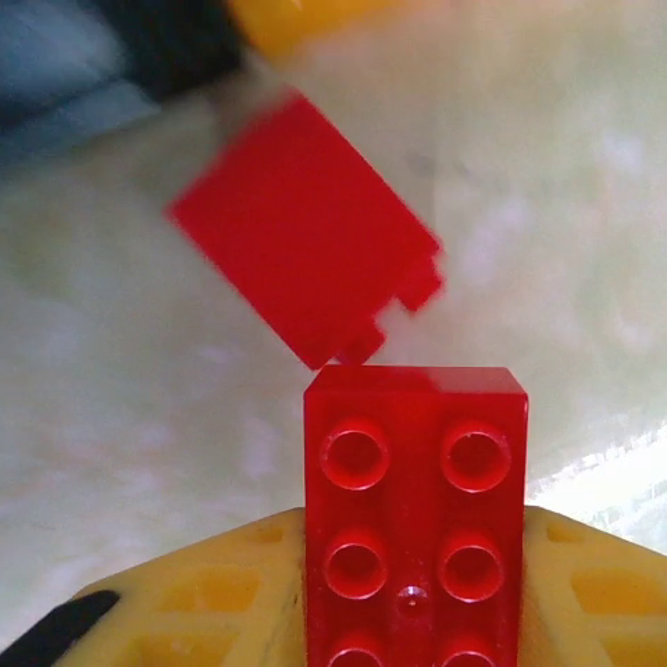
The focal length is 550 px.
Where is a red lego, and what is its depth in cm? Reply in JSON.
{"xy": [416, 450], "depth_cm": 7.6}
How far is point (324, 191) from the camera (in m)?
0.09
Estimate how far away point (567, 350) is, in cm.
12.7
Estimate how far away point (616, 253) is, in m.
0.12
